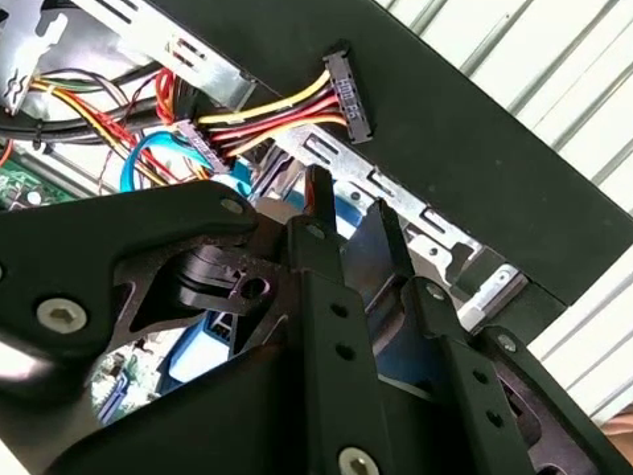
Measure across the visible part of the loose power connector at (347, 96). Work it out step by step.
Actual span: about 2.4 cm
Edge pixels: (334, 52), (361, 142)
Apparent span = sqrt((361 - 334)^2 + (142 - 52)^2) = 94 px
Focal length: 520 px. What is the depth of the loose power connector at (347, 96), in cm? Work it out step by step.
Depth = focal length * actual span / apparent span = 520 * 2.4 / 94 = 13.3 cm
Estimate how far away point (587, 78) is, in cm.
31.6
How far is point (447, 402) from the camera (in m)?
0.09
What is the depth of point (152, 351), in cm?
37.5
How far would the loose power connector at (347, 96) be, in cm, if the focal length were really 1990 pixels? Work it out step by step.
Depth = focal length * actual span / apparent span = 1990 * 2.4 / 94 = 50.8 cm
